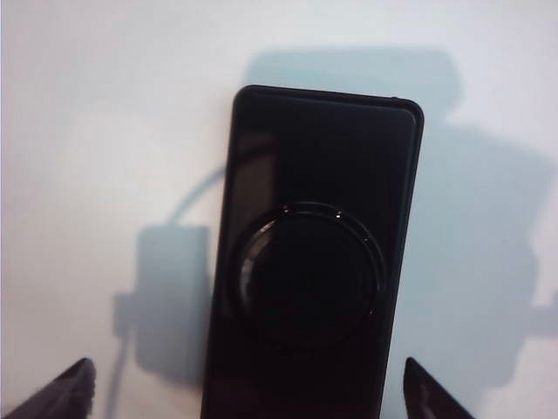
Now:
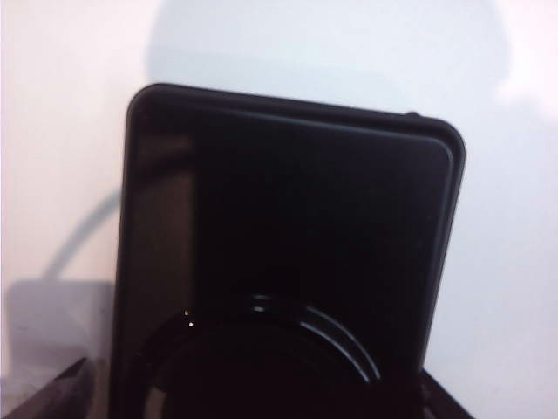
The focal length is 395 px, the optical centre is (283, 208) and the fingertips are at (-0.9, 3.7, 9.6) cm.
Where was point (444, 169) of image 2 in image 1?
[411, 127]
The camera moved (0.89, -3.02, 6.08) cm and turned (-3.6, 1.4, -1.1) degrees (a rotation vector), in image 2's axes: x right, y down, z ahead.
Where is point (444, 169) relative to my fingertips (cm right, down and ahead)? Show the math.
Same point in image 1: (411, 127)
Lens distortion: small
Without the rotation = (411, 127) rotated by (3.6, -1.4, 1.1) degrees = (404, 104)
Shift in y = 104 − 169 = -65 px
Pixels from centre = 104 − 208 = -104 px
Depth = (focal length × move down − pixels from centre × move ahead) ÷ shift = (395 × (-3.02) − (-104) × 6.08) ÷ (-65) = (-1192.9 − (-632.32)) ÷ (-65) = -560.58 ÷ (-65) = 8.6 cm
Right of the camera = (x − centre x) × depth ÷ focal length = (444 − 283) × 8.6 ÷ 395 = 3.5 cm
Down from the camera = (y − centre y) × depth ÷ focal length = (169 − 208) × 8.6 ÷ 395 = -0.8 cm
From the fingertips = (right, down, depth) − fingertips = (3.5, -0.8, 8.6) − (-0.9, 3.7, 9.6) = (4.4, -4.5, -1.0) cm
Between the fingers? no
